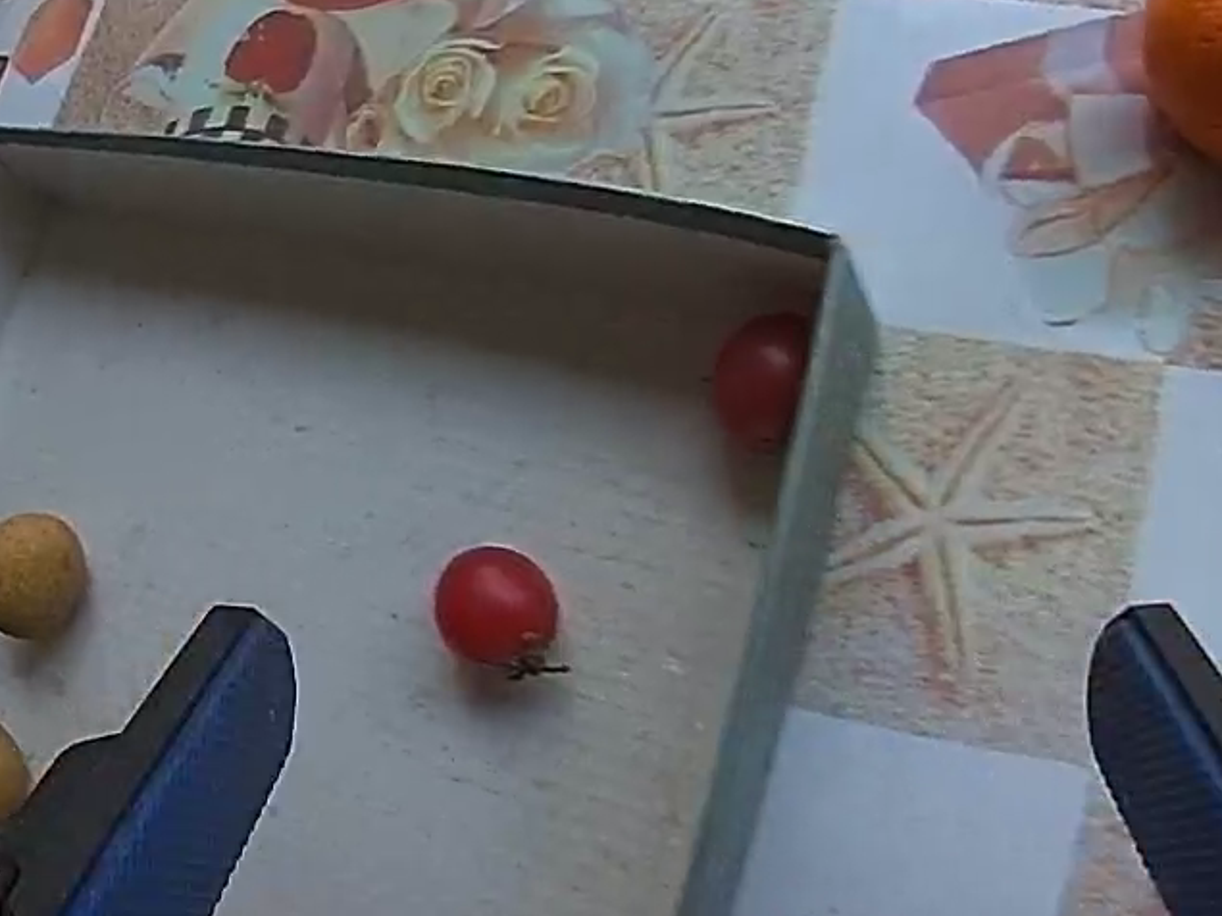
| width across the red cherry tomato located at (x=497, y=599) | 0.02 m |
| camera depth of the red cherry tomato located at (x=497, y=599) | 0.18 m |
